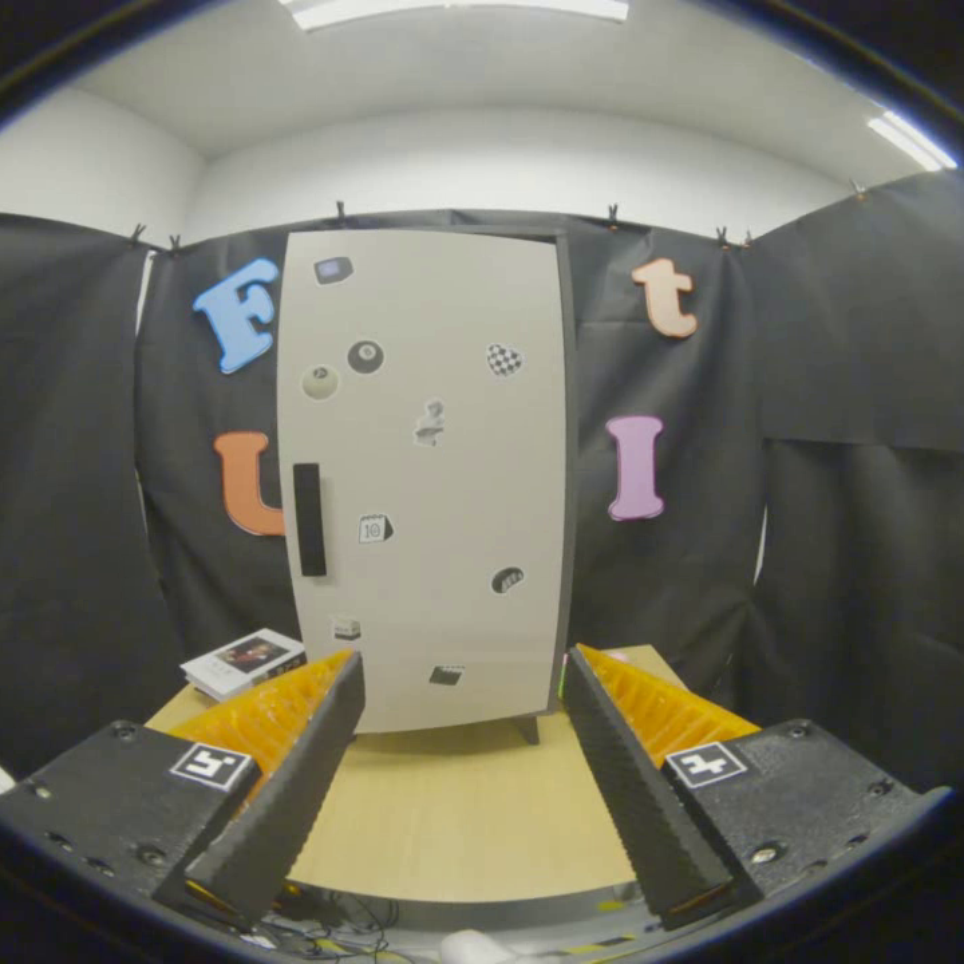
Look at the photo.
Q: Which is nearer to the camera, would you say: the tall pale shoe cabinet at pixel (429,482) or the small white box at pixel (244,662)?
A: tall pale shoe cabinet
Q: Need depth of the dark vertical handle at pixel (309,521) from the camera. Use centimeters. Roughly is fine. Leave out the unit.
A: 51
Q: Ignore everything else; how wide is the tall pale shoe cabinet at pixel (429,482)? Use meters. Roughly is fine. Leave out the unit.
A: 0.36
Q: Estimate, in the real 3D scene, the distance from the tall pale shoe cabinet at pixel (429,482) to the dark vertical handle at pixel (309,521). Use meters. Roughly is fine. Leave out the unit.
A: 0.16
